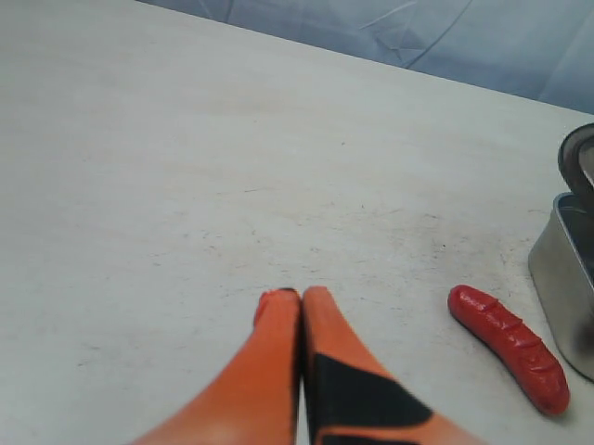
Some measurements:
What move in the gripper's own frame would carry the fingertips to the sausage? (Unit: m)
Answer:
right: 0.146 metres, down: 0.125 metres, forward: 0.128 metres
